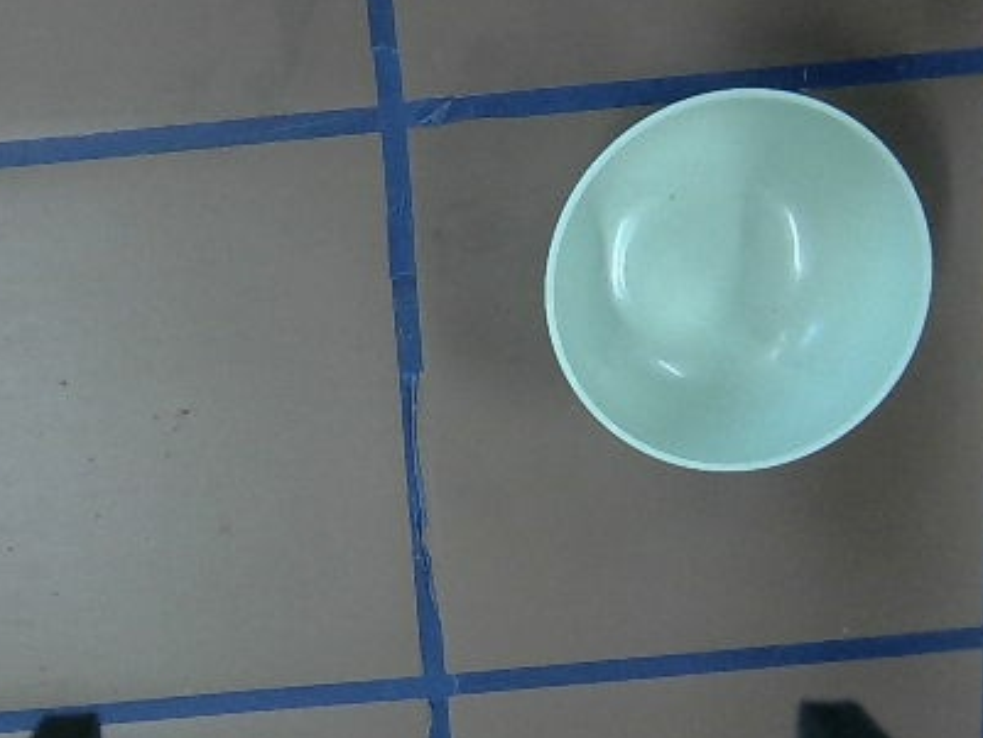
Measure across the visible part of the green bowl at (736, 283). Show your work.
Physical span ≈ 13.6 cm
Edge pixels: (737, 91), (737, 469)
Span in pixels = 469 - 91 = 378 px
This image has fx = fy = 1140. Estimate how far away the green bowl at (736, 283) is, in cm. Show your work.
Depth = focal length · physical span / span in pixels = 1140 · 13.6 / 378 = 41.0 cm
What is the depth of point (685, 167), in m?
0.44
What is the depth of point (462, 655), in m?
0.48
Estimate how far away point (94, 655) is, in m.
0.48
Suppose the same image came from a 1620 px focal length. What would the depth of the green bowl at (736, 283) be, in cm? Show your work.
Depth = focal length · physical span / span in pixels = 1620 · 13.6 / 378 = 58.3 cm
